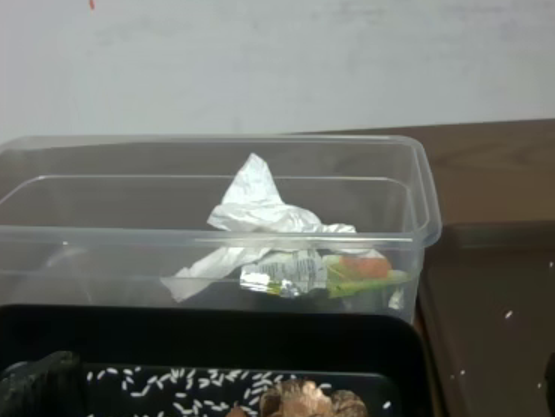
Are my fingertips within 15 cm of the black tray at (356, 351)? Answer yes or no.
no
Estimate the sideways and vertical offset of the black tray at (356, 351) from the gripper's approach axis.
right by 2.3 cm, down by 13.4 cm
